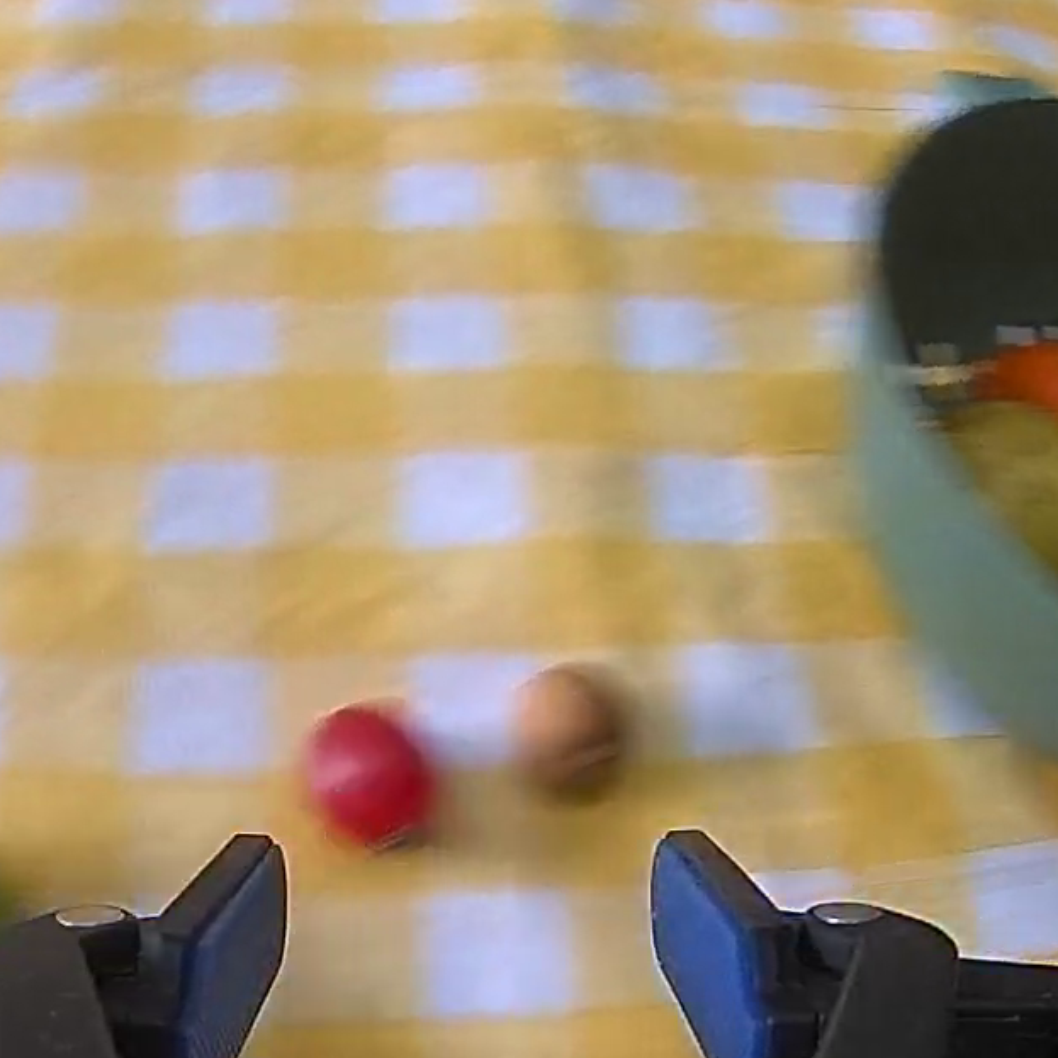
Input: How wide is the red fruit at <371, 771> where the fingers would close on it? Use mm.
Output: 27 millimetres
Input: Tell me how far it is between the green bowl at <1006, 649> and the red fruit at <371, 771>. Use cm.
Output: 13.5 centimetres
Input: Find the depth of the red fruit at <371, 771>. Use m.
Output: 0.259 metres
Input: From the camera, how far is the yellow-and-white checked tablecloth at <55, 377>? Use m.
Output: 0.334 metres
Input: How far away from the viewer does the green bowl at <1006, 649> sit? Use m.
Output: 0.249 metres
